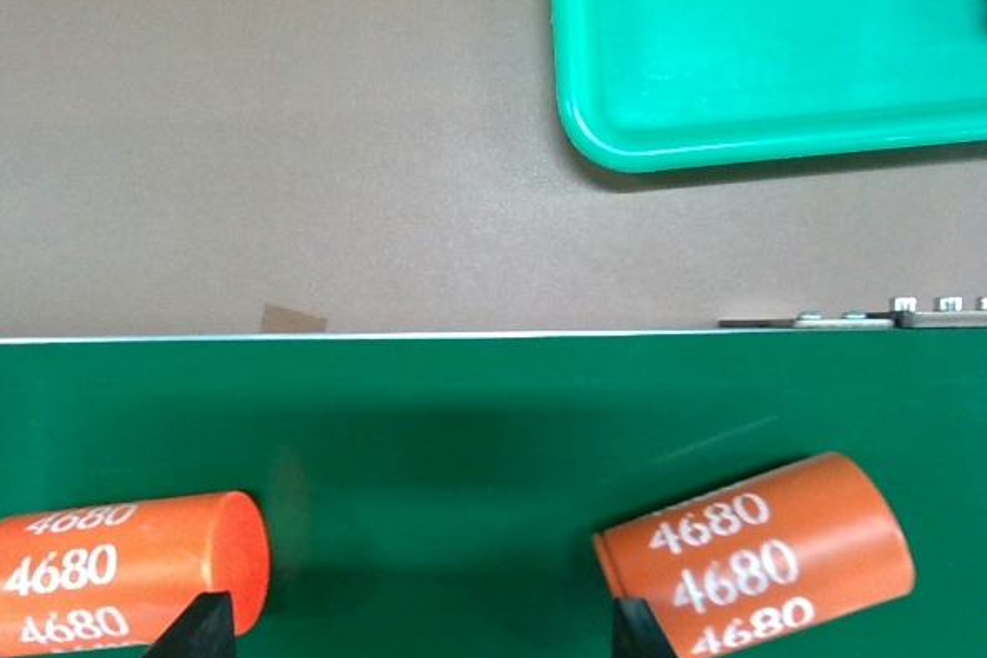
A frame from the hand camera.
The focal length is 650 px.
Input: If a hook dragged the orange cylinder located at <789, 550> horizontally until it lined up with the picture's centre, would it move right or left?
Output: left
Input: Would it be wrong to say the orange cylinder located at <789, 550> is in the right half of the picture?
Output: no
